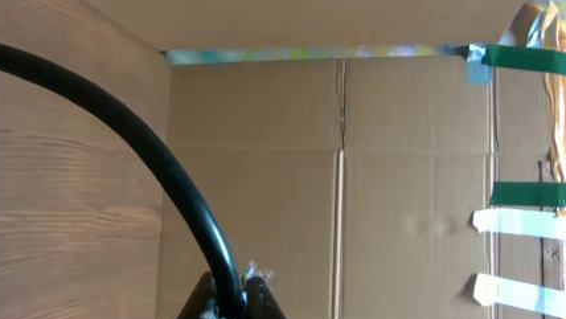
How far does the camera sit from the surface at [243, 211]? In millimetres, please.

1025 millimetres

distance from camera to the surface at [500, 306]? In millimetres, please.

905 millimetres

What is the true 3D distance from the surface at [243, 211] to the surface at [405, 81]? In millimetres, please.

470 millimetres

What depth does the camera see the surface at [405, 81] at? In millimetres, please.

971 millimetres

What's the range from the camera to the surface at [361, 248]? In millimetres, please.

965 millimetres

